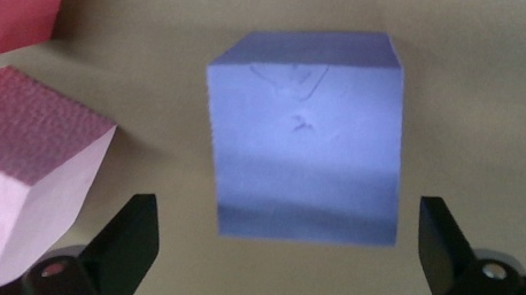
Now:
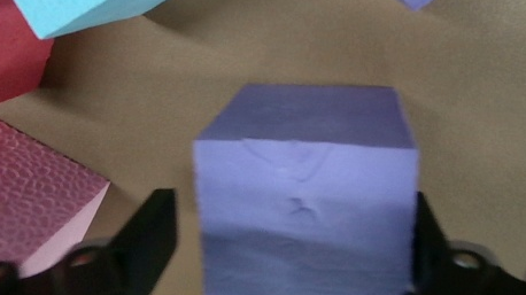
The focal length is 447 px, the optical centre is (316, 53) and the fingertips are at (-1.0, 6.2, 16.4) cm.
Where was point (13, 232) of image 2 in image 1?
[31, 156]
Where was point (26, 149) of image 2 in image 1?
[41, 95]
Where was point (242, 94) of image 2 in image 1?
[244, 39]
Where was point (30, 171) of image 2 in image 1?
[45, 112]
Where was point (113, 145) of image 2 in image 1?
[118, 91]
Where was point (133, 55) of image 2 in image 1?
[134, 7]
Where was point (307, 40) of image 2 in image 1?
out of view
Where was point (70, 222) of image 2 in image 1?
[81, 152]
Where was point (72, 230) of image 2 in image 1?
[84, 159]
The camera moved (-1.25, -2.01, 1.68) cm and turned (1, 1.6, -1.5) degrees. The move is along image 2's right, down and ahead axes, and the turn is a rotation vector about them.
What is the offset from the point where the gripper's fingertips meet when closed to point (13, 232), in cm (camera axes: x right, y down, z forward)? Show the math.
In image 1: (31, 156)
Lens distortion: small
Corrected for the turn = (31, 156) rotated by (-1, -1.6, 1.5) degrees = (9, 158)
Parallax in y = 158 − 232 = -74 px
Pixels from centre = 158 − 53 = 105 px
Depth = (focal length × move down − pixels from centre × move ahead) / parallax = (447 × (-2.01) − 105 × 1.68) / (-74) = (-898.47 − 176.4) / (-74) = -1074.87 / (-74) = 14.5 cm
Right of the camera ≈ -10.0 cm
Down from the camera ≈ 5.9 cm
Offset = (right, down, depth) − fingertips = (-10.0, 5.9, 14.5) − (-1.0, 6.2, 16.4) = (-9.0, -0.3, -1.9) cm
Between the fingers? no
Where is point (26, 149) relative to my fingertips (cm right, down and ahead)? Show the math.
In image 1: (41, 95)
Lens distortion: small
Corrected for the turn = (41, 95) rotated by (-1, -1.6, 1.5) degrees = (22, 96)
Parallax in y = 96 − 149 = -53 px
Pixels from centre = 96 − 53 = 43 px
Depth = (focal length × move down − pixels from centre × move ahead) / parallax = (447 × (-2.01) − 43 × 1.68) / (-53) = (-898.47 − 72.24) / (-53) = -970.71 / (-53) = 18.3 cm
Right of the camera = (x − centre x) × depth / focal length = (26 − 316) × 18.3 / 447 = -11.9 cm
Down from the camera = (y − centre y) × depth / focal length = (149 − 53) × 18.3 / 447 = 3.9 cm
Offset = (right, down, depth) − fingertips = (-11.9, 3.9, 18.3) − (-1.0, 6.2, 16.4) = (-10.9, -2.3, 1.9) cm
Between the fingers? no
